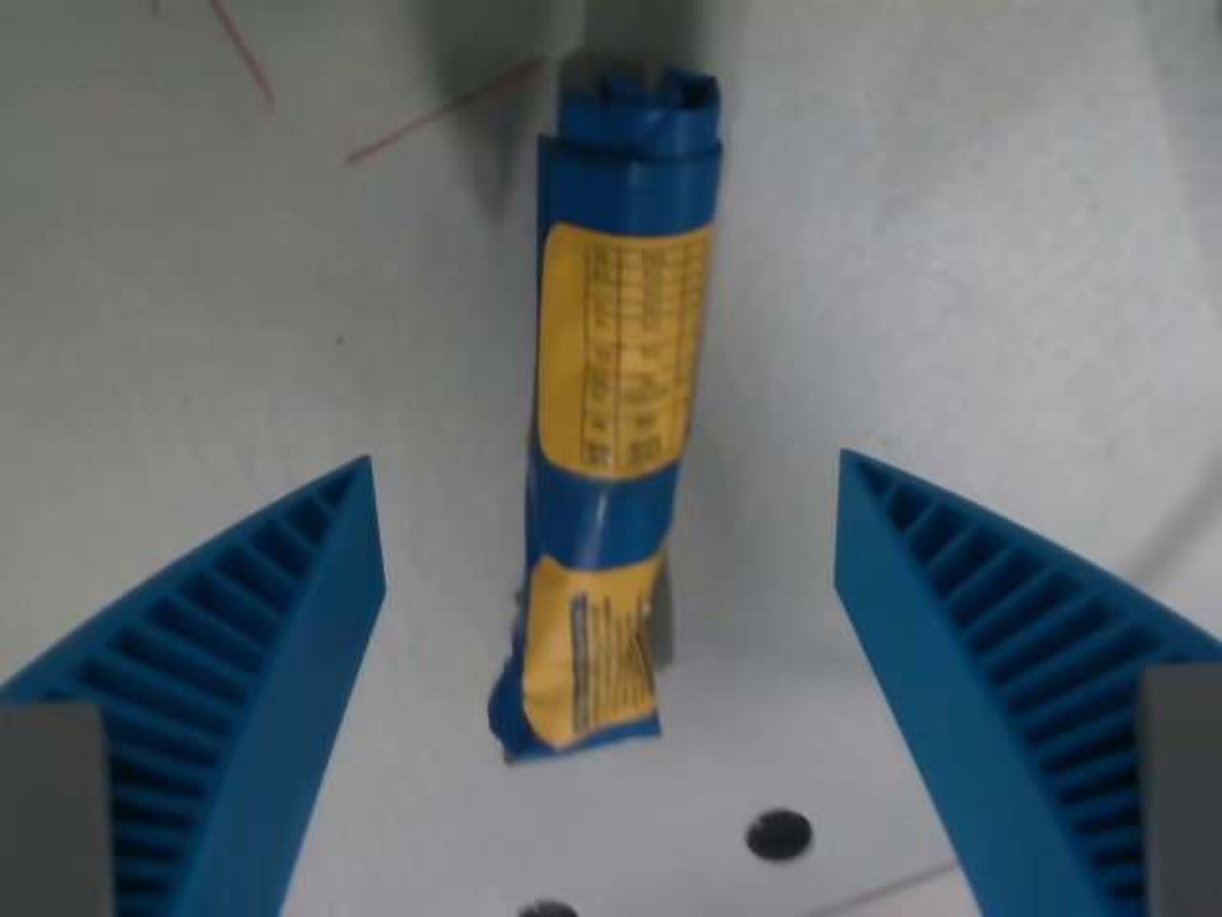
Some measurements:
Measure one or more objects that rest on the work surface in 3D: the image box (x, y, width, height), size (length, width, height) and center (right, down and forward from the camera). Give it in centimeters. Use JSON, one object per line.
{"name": "blue and yellow wrapper", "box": [489, 69, 233, 688], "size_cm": [14.7, 3.7, 3.8], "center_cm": [-0.3, -0.4, 24.5]}

